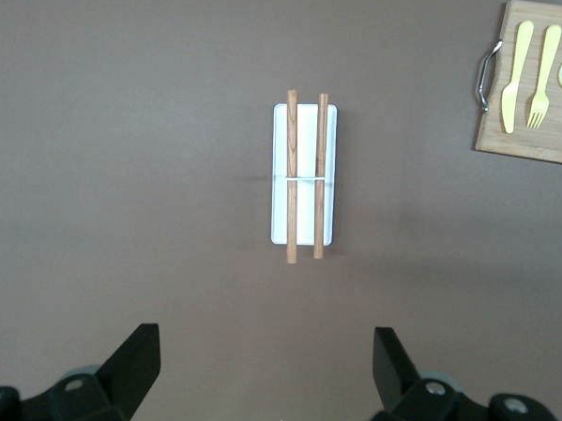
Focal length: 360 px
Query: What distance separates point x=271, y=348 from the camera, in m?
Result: Roughly 0.677 metres
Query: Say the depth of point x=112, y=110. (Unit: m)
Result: Roughly 0.640 metres
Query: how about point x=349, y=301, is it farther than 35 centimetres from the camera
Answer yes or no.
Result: Yes
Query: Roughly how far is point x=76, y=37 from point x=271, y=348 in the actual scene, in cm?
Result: Roughly 65.0 centimetres
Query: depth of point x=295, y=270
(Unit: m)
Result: Roughly 0.655 metres
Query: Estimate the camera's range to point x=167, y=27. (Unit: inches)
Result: Roughly 24.2 inches
